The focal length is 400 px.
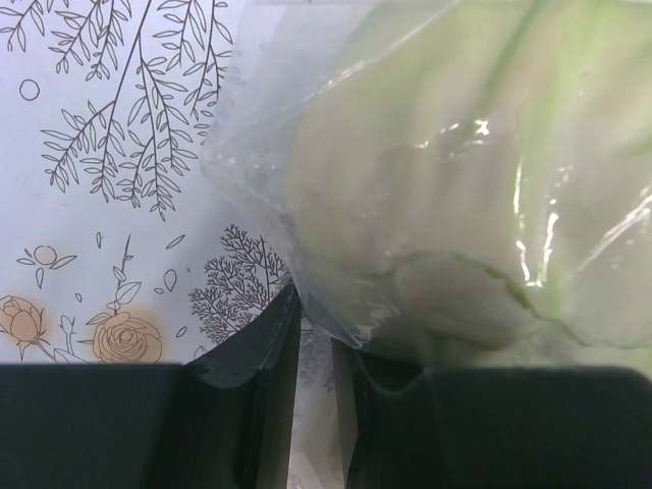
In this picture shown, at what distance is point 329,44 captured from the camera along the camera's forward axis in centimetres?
12.1

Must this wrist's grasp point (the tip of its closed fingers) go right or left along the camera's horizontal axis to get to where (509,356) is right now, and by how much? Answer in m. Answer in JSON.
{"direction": "right", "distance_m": 0.042}

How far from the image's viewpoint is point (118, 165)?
132mm

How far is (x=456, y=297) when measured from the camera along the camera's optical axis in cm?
8.2

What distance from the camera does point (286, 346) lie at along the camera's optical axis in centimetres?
9.6

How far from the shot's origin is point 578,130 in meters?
0.076

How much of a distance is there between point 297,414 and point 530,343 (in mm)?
115

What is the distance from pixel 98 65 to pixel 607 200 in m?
0.139

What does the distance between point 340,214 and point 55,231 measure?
110 mm

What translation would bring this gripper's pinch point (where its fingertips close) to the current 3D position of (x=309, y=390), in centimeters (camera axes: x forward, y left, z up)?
(1.7, 0.2, -4.2)

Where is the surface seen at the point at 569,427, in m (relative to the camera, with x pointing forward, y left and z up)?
(0.030, -0.019, -0.014)

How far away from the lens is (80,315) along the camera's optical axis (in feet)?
0.490

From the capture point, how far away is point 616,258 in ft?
0.250

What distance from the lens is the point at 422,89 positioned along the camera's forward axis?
0.081 meters

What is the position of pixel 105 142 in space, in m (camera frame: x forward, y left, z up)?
(0.129, 0.069, 0.035)

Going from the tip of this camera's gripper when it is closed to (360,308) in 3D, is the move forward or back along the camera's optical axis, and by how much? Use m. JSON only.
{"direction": "back", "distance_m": 0.055}

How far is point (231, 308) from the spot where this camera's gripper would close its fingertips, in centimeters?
3.2

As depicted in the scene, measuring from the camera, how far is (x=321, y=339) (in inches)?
6.24

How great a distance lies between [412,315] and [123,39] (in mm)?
116

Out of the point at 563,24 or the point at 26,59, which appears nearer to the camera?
the point at 563,24

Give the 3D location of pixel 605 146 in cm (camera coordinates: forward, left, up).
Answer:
(7.5, -5.5, 1.9)

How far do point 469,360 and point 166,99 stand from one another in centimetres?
11.5

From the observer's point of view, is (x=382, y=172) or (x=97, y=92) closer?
(x=382, y=172)

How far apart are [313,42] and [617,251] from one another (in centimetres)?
9.8

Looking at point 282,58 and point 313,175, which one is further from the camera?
point 282,58
